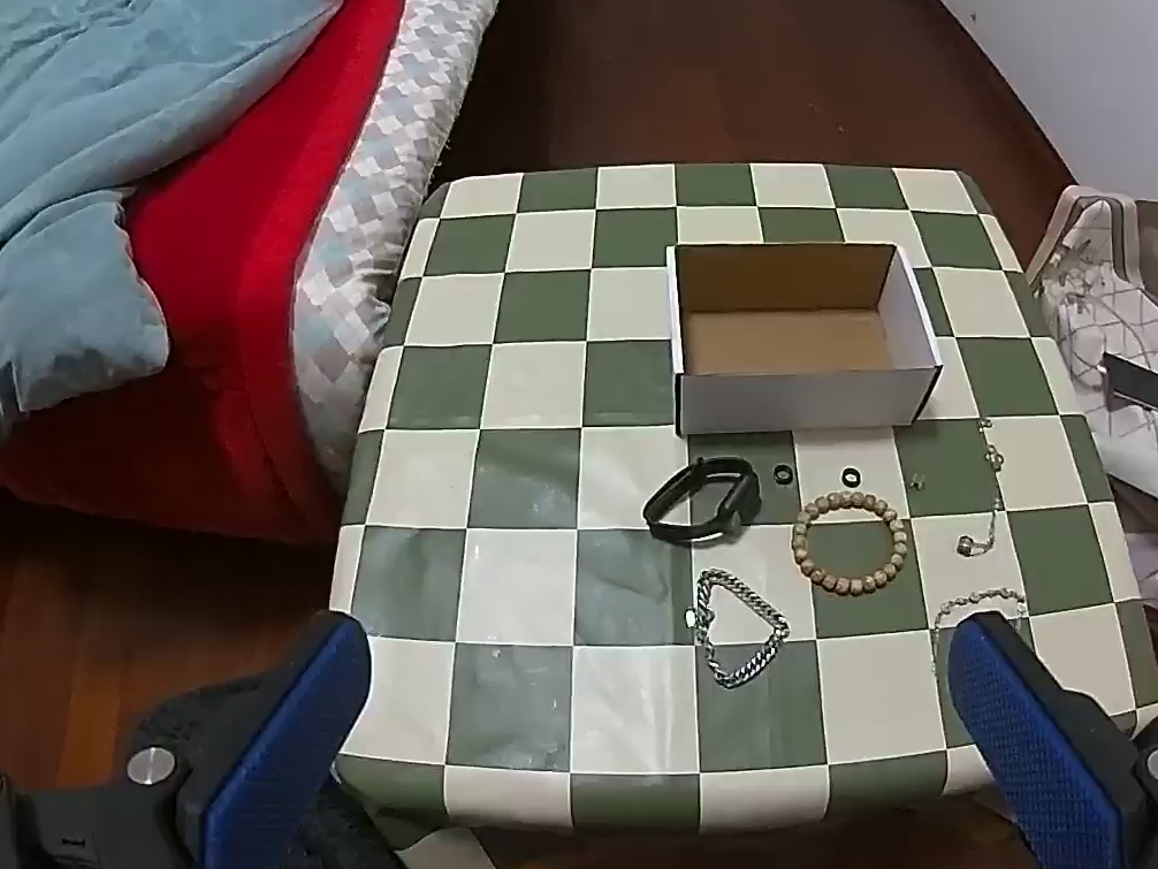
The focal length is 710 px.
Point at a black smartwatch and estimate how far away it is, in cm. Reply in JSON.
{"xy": [736, 513], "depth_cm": 45.2}
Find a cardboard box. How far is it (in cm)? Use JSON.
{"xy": [812, 332], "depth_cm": 54.7}
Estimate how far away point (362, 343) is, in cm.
57.2
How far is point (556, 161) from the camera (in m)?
1.387
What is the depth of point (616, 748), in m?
0.376
